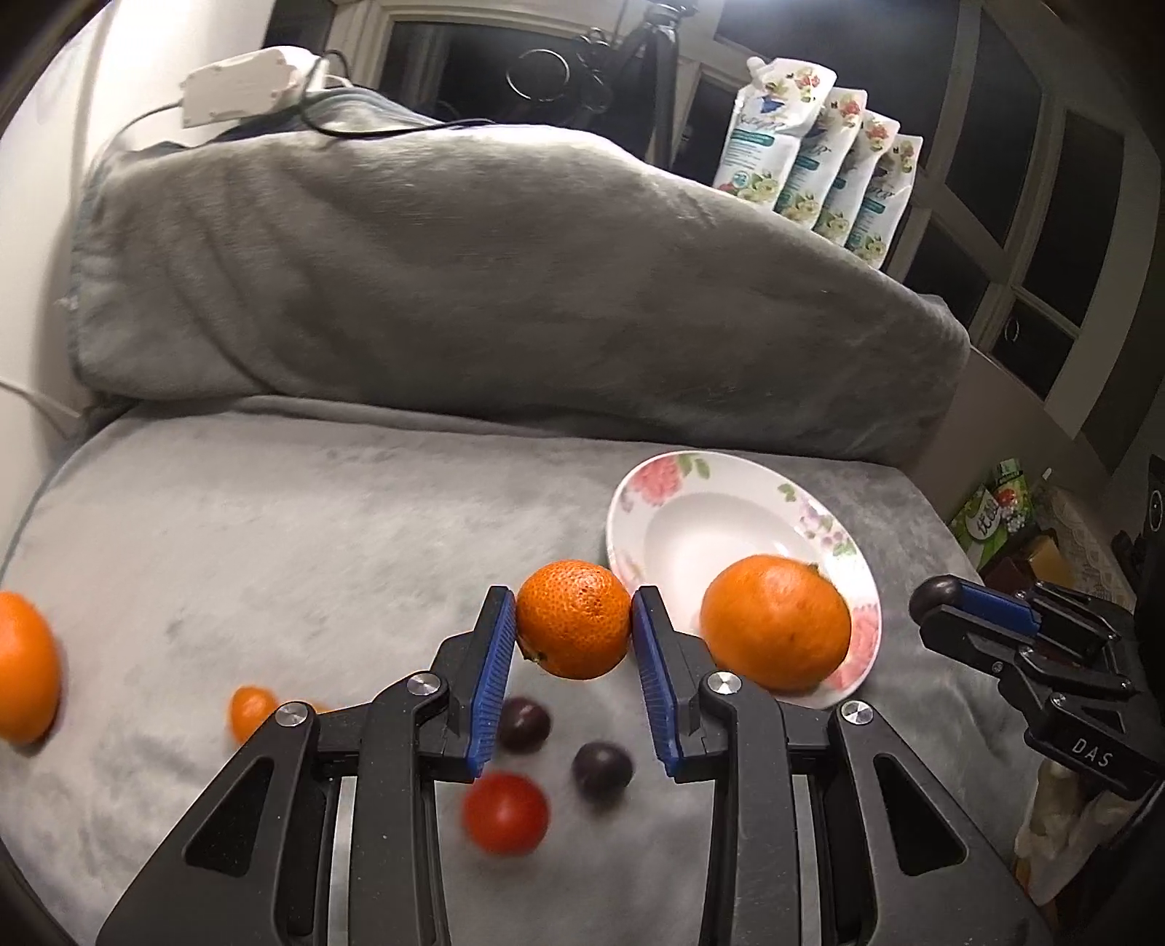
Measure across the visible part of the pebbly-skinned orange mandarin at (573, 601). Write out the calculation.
Actual span ≈ 3.5 cm
Edges: (573, 559), (573, 680)
Span in pixels = 680 − 559 = 121 px
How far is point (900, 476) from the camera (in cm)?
41.8
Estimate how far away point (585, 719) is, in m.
0.174
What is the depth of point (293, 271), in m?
0.207
